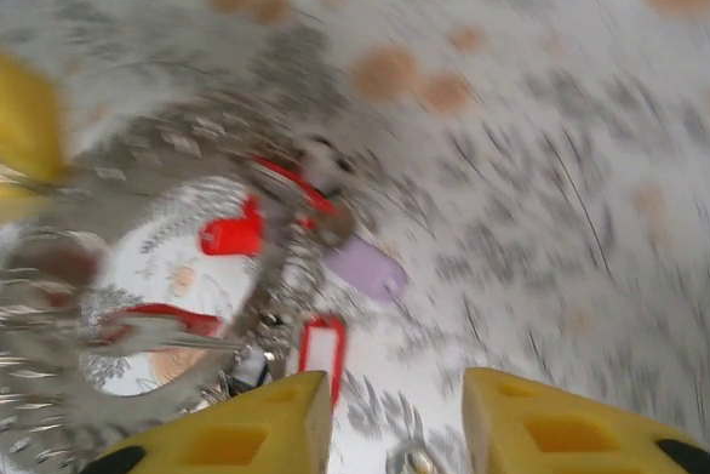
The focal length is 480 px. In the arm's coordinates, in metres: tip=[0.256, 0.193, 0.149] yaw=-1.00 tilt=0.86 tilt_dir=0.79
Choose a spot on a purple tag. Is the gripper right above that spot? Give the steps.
Purple tag: at (359, 263)
Going straight down, the gripper lands at: (467, 396)
Gap right in the image ≈ -0.051 m
Gap up in the image ≈ 0.066 m
Image right, in the arm's axes = (cos(yaw), sin(yaw)) = (cos(-1.00), sin(-1.00)) = (0.540, -0.841)
Image up, in the arm's axes = (-sin(yaw), cos(yaw)) = (0.841, 0.540)
Move = gap right × image right + gap up × image up = -0.051 × (0.540, -0.841) + 0.066 × (0.841, 0.540) = (0.028, 0.079) m
Goal = tip + move = (0.256, 0.193) + (0.028, 0.079) = (0.284, 0.272) m
Length of the move = √(0.028² + 0.079²) = 0.084 m
Lined up (within 0.02 m)? 0.084 ≥ 0.02, so no
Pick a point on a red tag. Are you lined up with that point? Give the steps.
Red tag: at (324, 333)
Going straight down, the gripper lands at: (467, 396)
Gap right in the image ≈ -0.070 m
Gap up in the image ≈ 0.032 m
Image right, in the arm's axes = (cos(yaw), sin(yaw)) = (cos(-1.00), sin(-1.00)) = (0.540, -0.841)
Image up, in the arm's axes = (-sin(yaw), cos(yaw)) = (0.841, 0.540)
Move = gap right × image right + gap up × image up = -0.070 × (0.540, -0.841) + 0.032 × (0.841, 0.540) = (-0.011, 0.076) m
Goal = tip + move = (0.256, 0.193) + (-0.011, 0.076) = (0.245, 0.269) m
Length of the move = √((-0.011)² + 0.076²) = 0.077 m
Lined up (within 0.02 m)? 0.077 ≥ 0.02, so no
